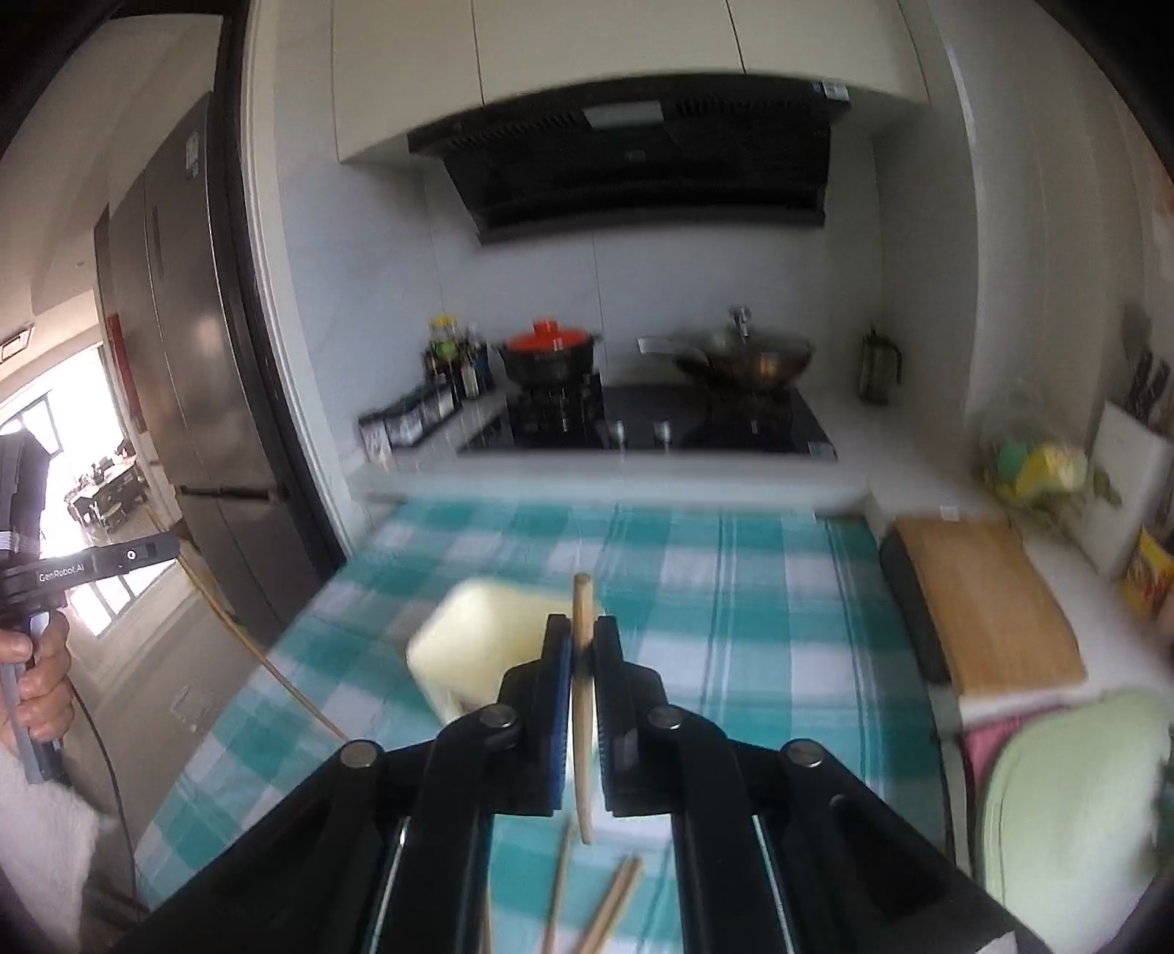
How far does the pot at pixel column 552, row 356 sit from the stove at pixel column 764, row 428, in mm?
Looks like 468 millimeters.
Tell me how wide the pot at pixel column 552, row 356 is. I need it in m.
I'd put it at 0.206 meters.
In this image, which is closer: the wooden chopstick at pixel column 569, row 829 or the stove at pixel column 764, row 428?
The wooden chopstick is the nearer one.
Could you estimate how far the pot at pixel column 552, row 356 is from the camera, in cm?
I'd estimate 92.1 centimeters.
